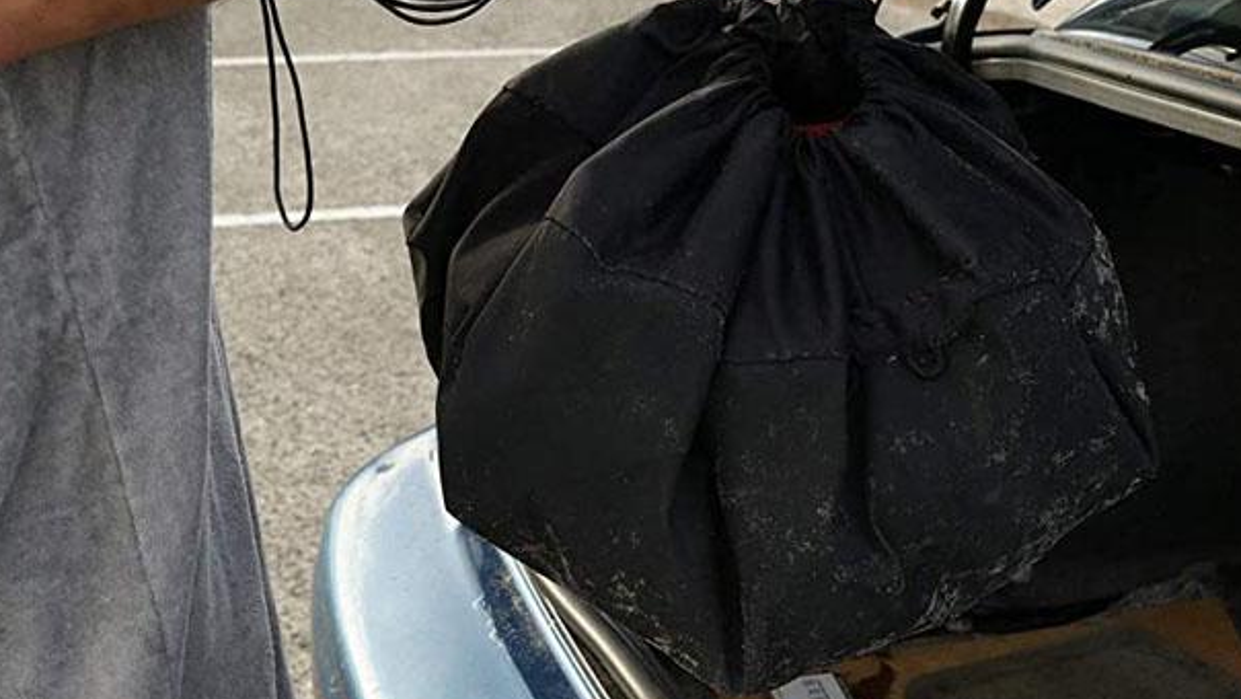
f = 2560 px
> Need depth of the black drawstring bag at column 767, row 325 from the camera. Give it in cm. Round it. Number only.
125
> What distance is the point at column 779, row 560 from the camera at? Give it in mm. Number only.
1246
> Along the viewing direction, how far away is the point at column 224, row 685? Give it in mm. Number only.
1274
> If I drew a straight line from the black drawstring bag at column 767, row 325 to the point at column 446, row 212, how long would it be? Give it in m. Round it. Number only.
0.24
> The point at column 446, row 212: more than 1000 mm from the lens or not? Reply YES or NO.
YES
